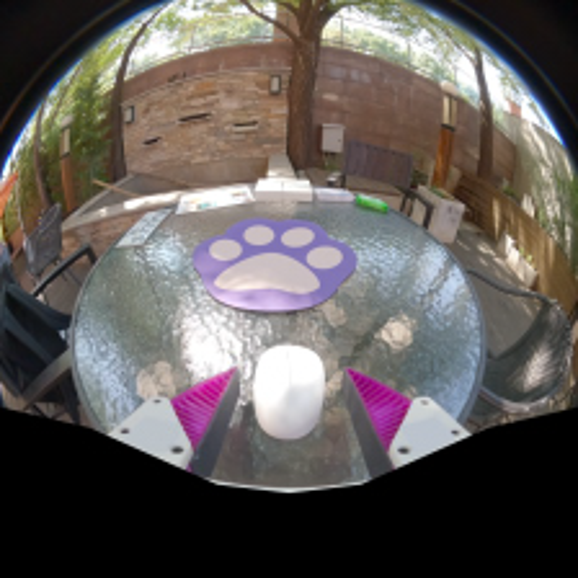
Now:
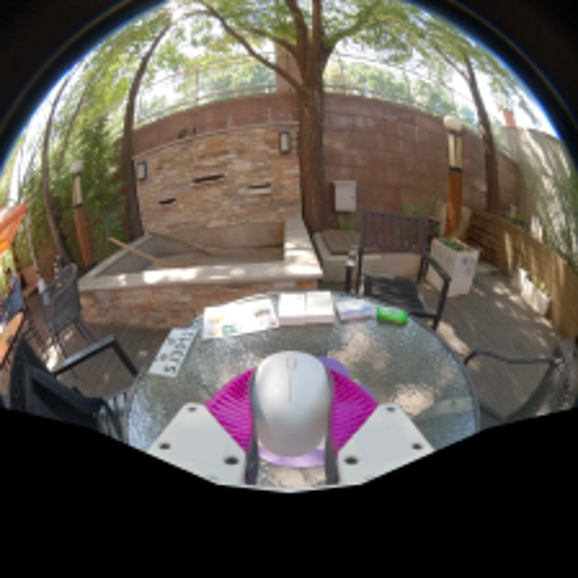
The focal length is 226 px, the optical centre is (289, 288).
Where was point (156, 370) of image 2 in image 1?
[124, 243]
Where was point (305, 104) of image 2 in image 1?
[300, 52]
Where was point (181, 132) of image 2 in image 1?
[172, 77]
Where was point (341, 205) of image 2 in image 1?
[328, 146]
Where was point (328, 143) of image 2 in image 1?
[320, 89]
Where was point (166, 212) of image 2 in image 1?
[150, 151]
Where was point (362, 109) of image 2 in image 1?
[358, 63]
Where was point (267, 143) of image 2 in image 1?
[257, 84]
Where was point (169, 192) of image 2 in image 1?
[154, 132]
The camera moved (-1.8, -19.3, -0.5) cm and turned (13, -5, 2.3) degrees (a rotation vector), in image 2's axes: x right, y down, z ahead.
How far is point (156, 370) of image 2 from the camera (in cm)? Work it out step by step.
Match in image 1: (124, 243)
Lens distortion: too large to triangulate
Depth ≈ 45.8 cm
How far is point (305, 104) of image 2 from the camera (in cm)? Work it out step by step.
Match in image 1: (300, 52)
Lens distortion: too large to triangulate
Depth ≈ 220.8 cm
